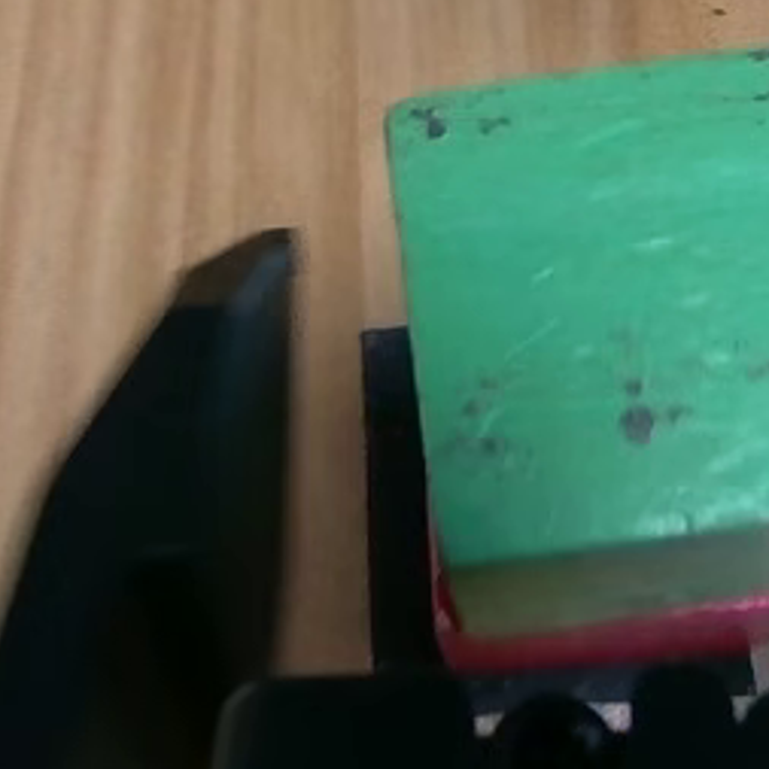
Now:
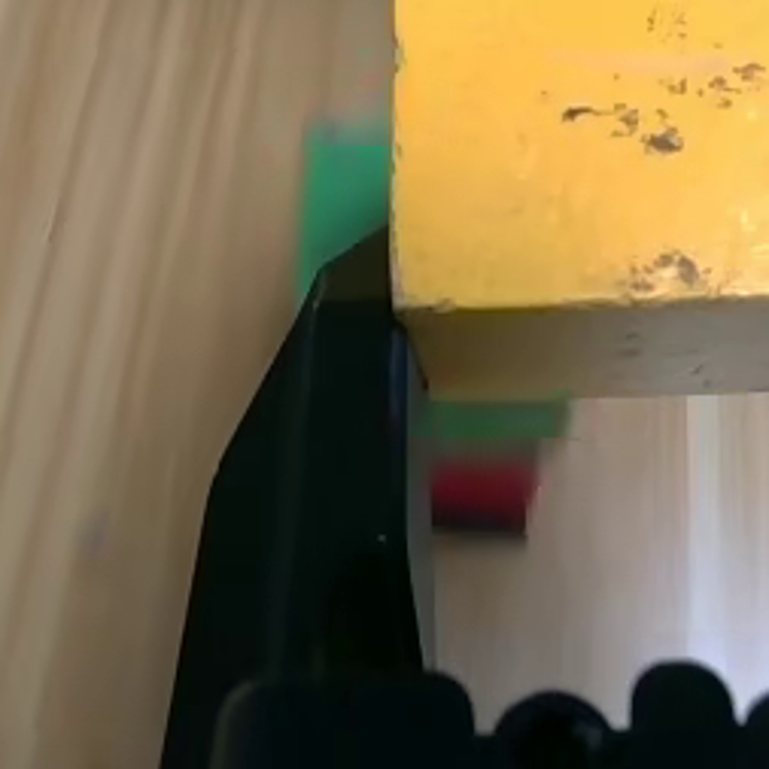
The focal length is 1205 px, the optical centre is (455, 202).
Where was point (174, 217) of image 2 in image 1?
[161, 261]
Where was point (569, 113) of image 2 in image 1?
moved
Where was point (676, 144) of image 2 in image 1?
moved
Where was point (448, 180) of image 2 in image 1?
moved
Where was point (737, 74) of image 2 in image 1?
moved
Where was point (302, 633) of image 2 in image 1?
on the gripper
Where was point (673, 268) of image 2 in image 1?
moved
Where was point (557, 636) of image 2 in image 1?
out of view
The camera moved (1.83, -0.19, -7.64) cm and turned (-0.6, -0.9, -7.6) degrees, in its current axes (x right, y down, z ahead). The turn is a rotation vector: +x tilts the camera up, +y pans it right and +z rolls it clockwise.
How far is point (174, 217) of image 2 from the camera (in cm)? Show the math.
Match in image 1: (161, 261)
Lens distortion: small
With the camera's turn undone = (161, 261) rotated by (0.6, 0.9, 7.6) degrees = (177, 210)
Parallax in y = 210 - 217 = -7 px, too small to triangulate
Depth by eye ~ 26.2 cm
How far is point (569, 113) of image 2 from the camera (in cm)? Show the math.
Match in image 1: it moved, so can't triangulate
Depth by eye ~ 9.9 cm
